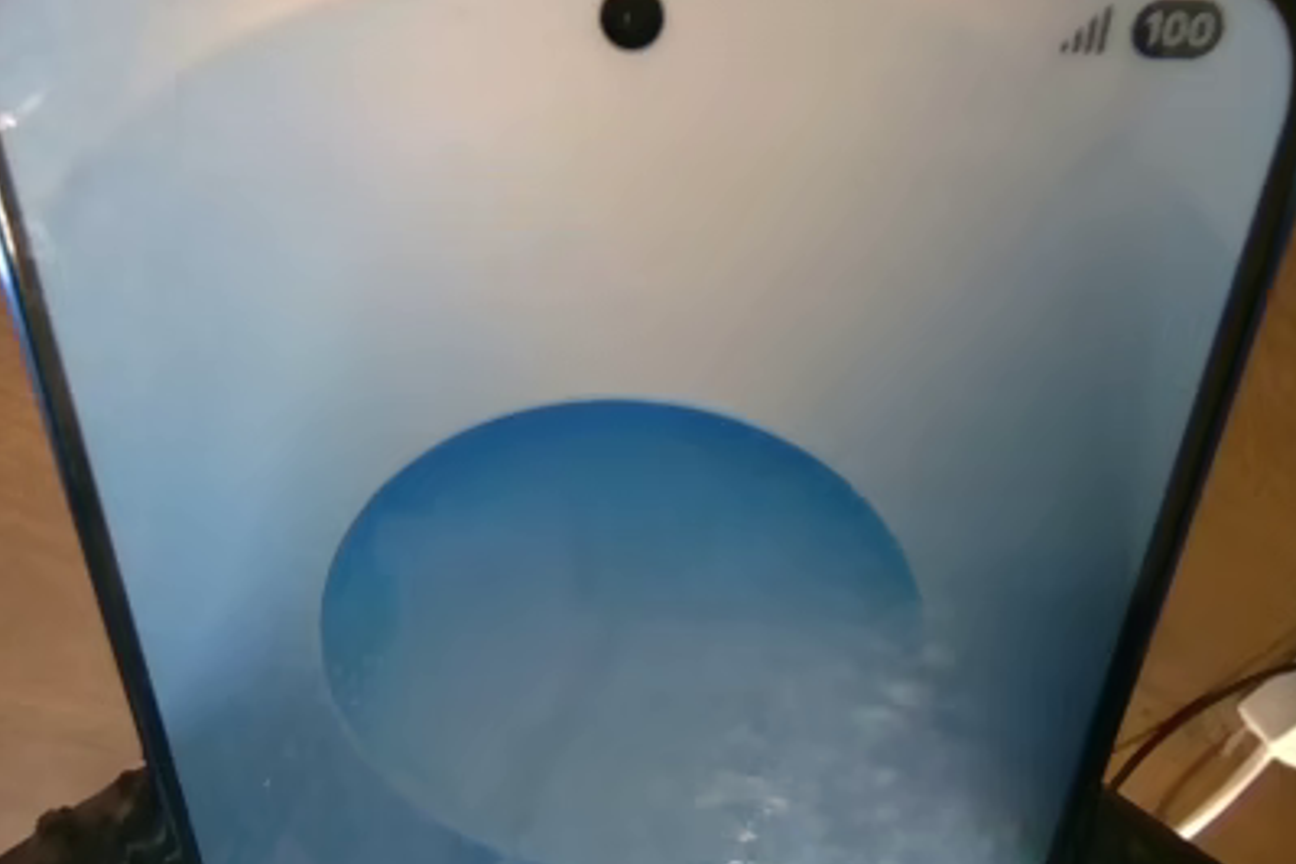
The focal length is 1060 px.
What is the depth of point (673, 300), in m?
0.07
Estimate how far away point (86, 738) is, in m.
0.34
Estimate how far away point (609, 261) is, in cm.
6.5
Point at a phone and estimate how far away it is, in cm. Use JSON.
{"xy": [638, 264], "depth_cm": 6.5}
